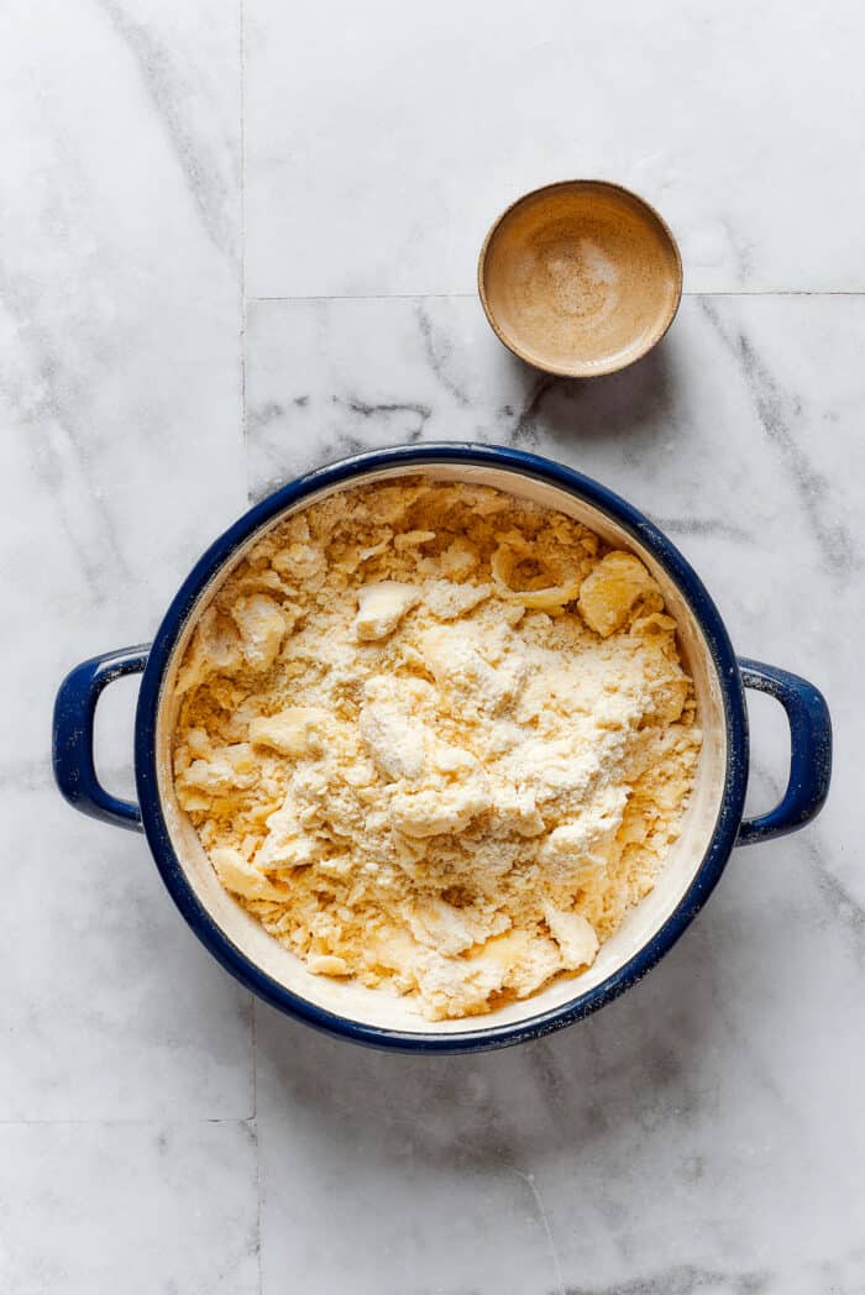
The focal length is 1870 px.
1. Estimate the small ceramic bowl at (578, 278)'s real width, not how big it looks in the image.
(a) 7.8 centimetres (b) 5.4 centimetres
a
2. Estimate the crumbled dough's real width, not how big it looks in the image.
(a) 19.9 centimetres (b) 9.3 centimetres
a
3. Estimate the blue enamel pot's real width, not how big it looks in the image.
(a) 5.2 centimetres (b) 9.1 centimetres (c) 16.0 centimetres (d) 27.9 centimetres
d
